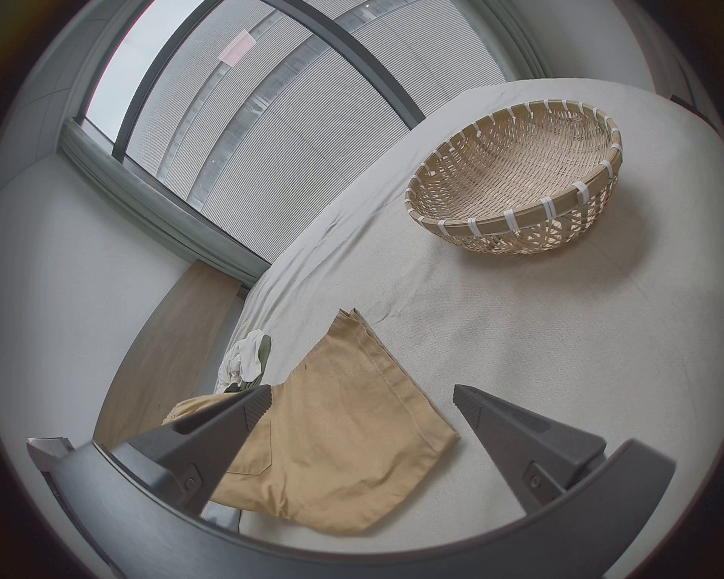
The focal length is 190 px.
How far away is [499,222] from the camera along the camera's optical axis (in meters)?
0.121

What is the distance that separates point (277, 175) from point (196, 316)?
3.203ft

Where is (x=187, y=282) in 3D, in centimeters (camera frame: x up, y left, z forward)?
(5.0, 111.9, 99.7)

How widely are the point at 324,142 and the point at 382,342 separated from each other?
1.178 m

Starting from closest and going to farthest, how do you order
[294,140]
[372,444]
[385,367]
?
[372,444]
[385,367]
[294,140]

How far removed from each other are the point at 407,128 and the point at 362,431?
137.1 cm

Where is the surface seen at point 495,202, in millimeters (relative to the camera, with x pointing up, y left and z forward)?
(122, -188, 225)

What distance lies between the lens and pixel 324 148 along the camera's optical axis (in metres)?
0.969

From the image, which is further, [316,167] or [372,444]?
[316,167]

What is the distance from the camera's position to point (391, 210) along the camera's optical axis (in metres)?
0.429

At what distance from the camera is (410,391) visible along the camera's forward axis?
0.613 feet

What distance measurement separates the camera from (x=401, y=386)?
0.198m

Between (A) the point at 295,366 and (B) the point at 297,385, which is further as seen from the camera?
(A) the point at 295,366

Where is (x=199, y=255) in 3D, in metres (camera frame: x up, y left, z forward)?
(0.245, 1.125, 1.105)

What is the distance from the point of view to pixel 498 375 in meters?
0.134

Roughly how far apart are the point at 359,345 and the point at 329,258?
1.098 ft

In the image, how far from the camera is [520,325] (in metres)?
0.138

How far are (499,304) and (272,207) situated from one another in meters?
1.318

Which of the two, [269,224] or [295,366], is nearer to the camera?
[295,366]

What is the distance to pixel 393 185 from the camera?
0.511 m

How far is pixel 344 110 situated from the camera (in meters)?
0.853

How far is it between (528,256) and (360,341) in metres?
0.222

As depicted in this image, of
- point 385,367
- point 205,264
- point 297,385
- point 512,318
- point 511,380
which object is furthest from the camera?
point 205,264
